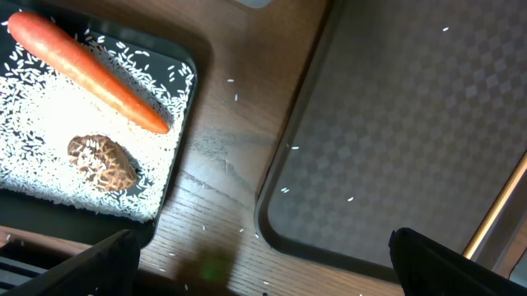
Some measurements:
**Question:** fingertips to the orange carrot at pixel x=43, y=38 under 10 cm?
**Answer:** No.

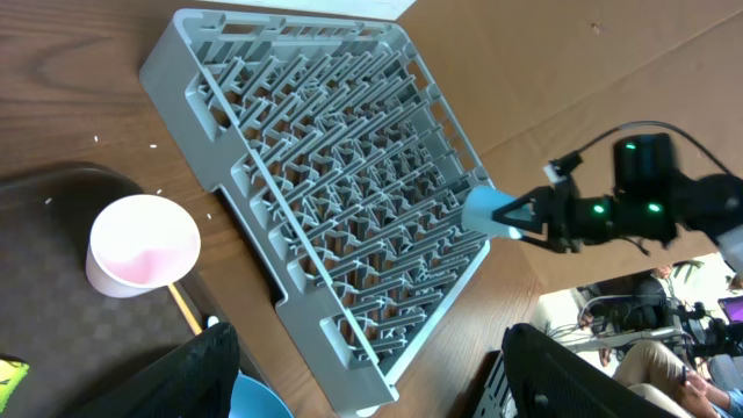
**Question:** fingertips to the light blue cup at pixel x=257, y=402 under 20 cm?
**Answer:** No.

